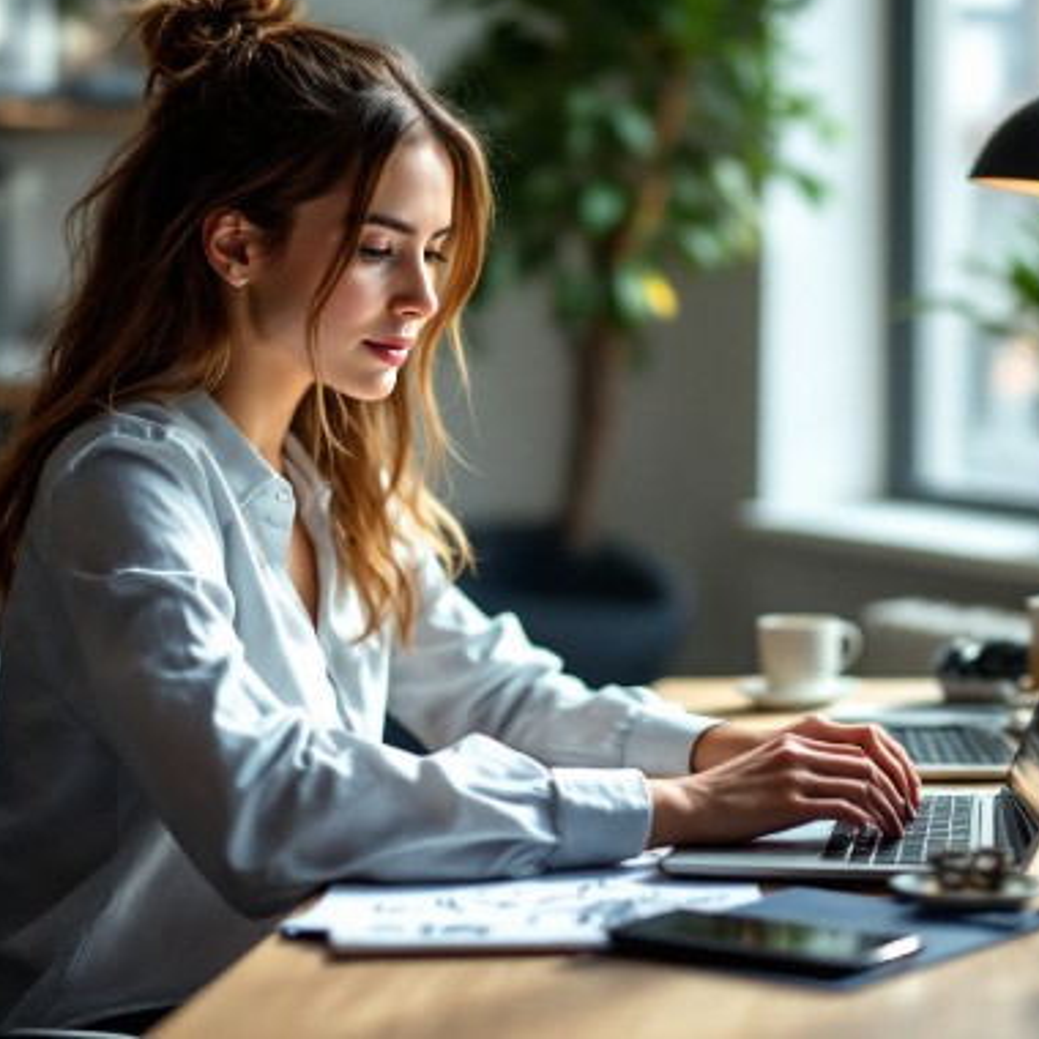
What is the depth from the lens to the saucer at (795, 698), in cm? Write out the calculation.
Edges: (739, 690), (848, 692)
Actual span parallel to the image plane ≈ 10.7 cm
Span in pixels = √((848 − 739)² + (692 − 690)²) = 109 px
Focal length ≈ 2350 px
Depth = focal length × actual span / span in pixels = 2350 × 10.7 / 109 = 230.7 cm
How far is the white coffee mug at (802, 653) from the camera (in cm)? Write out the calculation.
Edges: (756, 643), (862, 643)
Actual span parallel to the image plane ≈ 10.4 cm
Span in pixels = 862 − 756 = 106 px
Depth = focal length × actual span / span in pixels = 2350 × 10.4 / 106 = 230.6 cm
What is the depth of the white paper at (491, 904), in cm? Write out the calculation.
Edges: (287, 937), (759, 886)
Actual span parallel to the image plane ≈ 28.6 cm
Span in pixels = √((759 − 287)² + (937 − 886)²) = 475 px
Depth = focal length × actual span / span in pixels = 2350 × 28.6 / 475 = 141.5 cm
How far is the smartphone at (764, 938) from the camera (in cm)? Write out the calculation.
Edges: (617, 926), (903, 959)
Actual span parallel to the image plane ≈ 16.0 cm
Span in pixels = √((903 − 617)² + (959 − 926)²) = 288 px
Depth = focal length × actual span / span in pixels = 2350 × 16.0 / 288 = 130.6 cm
